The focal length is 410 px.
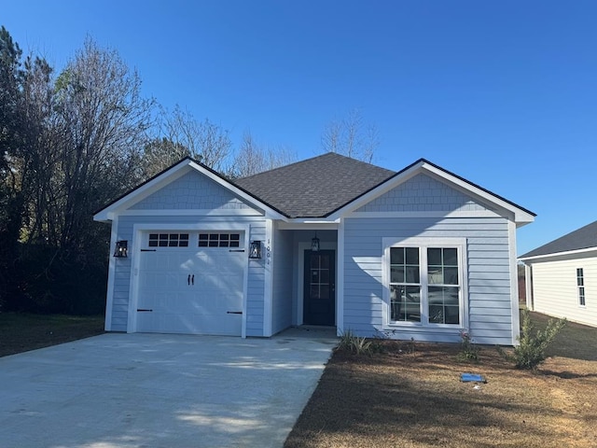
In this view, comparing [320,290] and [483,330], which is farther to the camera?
[320,290]

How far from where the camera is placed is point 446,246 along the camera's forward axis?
895 cm

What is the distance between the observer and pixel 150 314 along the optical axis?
970 cm

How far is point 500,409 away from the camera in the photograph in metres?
4.61

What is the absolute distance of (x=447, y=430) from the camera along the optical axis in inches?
155

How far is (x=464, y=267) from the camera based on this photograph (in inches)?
347

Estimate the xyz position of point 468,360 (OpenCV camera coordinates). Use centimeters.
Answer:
(297, 238, 707)

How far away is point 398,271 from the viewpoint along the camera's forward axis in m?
9.09

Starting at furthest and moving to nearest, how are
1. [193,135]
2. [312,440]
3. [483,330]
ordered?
[193,135], [483,330], [312,440]

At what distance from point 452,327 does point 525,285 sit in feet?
54.5

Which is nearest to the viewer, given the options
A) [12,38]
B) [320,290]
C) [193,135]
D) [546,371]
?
[546,371]

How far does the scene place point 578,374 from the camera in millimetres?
6496

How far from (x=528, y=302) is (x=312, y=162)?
1443 centimetres

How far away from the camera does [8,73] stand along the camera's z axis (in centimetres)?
1341

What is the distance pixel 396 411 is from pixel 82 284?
12.0 metres

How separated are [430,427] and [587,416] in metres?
1.86

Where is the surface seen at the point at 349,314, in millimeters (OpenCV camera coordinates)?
(1151, 2038, 9180)

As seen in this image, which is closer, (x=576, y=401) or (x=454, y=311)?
(x=576, y=401)

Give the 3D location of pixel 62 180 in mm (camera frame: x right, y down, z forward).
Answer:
(-8232, -1510, 14117)

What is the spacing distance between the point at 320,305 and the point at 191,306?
3.53 metres

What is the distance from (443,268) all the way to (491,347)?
1.85 metres

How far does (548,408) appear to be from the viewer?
4.67 m

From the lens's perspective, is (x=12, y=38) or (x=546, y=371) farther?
(x=12, y=38)
